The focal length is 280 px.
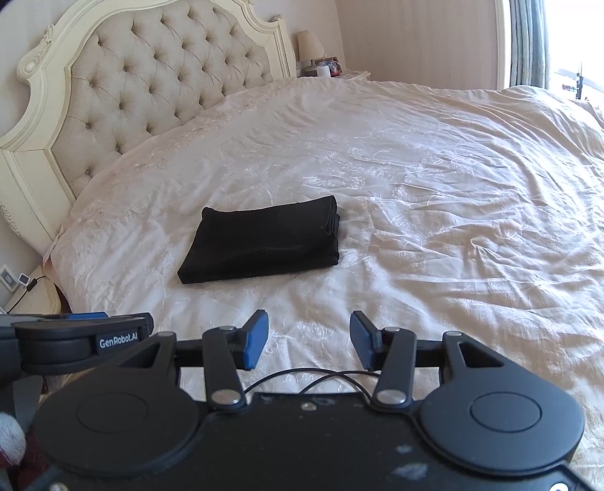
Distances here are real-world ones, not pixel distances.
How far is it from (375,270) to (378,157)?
0.405m

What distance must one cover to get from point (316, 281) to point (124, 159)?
0.965m

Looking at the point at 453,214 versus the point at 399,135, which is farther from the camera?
the point at 399,135

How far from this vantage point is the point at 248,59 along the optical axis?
4.520ft

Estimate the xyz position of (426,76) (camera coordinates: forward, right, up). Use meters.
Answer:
(1.920, 0.982, 1.461)

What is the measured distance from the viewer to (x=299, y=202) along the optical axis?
0.636 m

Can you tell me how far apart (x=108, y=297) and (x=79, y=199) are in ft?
2.073

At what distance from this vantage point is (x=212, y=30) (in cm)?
110.5

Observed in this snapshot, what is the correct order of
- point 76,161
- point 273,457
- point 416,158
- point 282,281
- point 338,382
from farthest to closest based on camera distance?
point 76,161
point 416,158
point 282,281
point 338,382
point 273,457

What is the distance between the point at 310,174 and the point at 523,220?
1.745ft

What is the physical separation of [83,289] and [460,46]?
2.609 m

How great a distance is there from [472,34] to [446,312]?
224.2 centimetres

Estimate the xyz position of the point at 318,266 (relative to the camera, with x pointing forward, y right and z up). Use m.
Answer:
(0.486, 0.012, -0.030)

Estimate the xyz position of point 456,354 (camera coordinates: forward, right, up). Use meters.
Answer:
(0.072, 0.043, -0.032)

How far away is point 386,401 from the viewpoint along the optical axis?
55 millimetres

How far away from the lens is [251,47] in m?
1.366

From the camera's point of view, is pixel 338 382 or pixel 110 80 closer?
pixel 338 382

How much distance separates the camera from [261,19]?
4.679 feet

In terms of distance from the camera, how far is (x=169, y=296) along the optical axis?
48.6 centimetres

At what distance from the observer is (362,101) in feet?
3.828

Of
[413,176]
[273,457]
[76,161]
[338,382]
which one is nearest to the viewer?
[273,457]

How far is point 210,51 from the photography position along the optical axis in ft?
3.792
